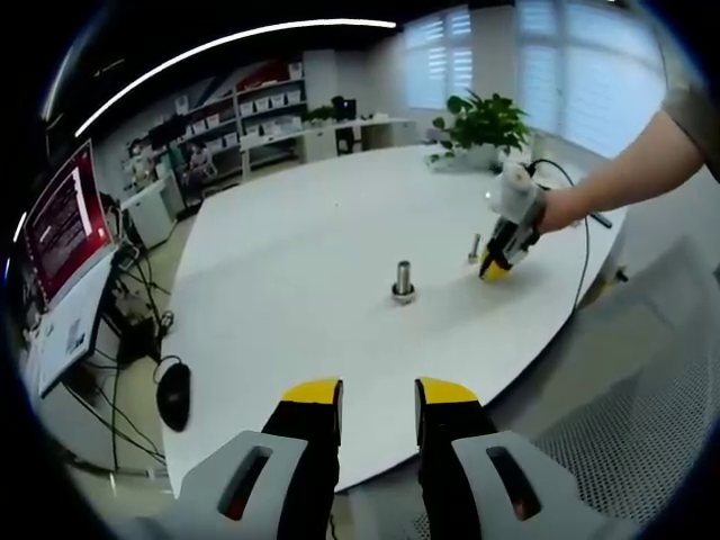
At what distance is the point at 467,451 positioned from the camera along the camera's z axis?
54mm

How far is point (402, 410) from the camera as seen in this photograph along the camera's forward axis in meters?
0.245

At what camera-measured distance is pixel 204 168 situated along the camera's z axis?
10.327 feet

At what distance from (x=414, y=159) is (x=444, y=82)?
2.753m

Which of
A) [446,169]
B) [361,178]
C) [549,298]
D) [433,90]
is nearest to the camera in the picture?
[549,298]

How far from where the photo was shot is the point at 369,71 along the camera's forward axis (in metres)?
3.751

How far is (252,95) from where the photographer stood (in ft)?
11.387

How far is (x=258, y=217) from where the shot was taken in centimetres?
64.5

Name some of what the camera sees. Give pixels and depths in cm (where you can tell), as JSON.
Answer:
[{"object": "round white table", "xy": [293, 259], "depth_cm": 47.3}, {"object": "red-lit monitor", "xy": [65, 221]}, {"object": "potted plant", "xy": [485, 124], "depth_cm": 72.9}, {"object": "black mouse", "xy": [173, 395]}, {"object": "stud", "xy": [403, 282], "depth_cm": 35.1}]

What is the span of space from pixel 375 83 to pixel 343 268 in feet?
17.149

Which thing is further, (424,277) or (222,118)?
(222,118)

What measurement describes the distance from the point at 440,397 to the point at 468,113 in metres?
1.049

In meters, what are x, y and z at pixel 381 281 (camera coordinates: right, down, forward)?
(0.010, 0.012, 0.409)

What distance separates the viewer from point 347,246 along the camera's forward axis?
49.4 cm

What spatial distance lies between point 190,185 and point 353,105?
311.9cm

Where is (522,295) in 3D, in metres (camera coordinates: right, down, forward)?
(0.258, 0.036, 0.363)

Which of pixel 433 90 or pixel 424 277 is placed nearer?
pixel 424 277

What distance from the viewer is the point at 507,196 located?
0.261m
